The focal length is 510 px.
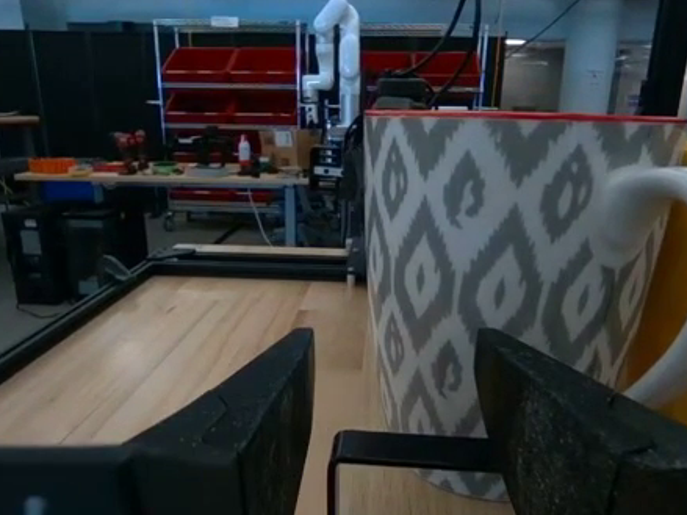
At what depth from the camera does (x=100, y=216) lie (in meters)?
3.284

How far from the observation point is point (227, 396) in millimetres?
73

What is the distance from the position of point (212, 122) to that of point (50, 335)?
15.961ft

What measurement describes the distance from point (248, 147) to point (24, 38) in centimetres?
303.3

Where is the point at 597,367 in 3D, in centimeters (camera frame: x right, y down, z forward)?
(7.9, 3.4, 15.4)

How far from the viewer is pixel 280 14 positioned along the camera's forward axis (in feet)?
18.126

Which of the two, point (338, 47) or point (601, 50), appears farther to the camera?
point (601, 50)

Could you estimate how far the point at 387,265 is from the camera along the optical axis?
0.169 metres

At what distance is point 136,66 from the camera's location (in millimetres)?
5118

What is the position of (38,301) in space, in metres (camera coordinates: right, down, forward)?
(-2.053, 0.296, 3.434)

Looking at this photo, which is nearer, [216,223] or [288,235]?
[288,235]

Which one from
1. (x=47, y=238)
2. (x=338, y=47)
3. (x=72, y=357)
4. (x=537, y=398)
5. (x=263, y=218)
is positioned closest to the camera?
(x=537, y=398)

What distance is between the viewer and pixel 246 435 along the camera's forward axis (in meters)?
0.062

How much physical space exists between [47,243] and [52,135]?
7.270ft

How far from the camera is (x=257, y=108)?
17.150 feet

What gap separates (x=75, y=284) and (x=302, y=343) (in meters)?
3.804

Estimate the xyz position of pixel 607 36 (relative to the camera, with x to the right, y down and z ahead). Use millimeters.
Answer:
(2791, -2328, 5272)

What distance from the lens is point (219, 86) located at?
5.151 metres

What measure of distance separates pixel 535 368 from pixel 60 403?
0.478 metres

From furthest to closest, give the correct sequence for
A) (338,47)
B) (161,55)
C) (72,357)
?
1. (161,55)
2. (338,47)
3. (72,357)

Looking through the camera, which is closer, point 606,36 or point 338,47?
point 338,47

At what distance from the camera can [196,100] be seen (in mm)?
5235

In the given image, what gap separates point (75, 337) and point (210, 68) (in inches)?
203.92
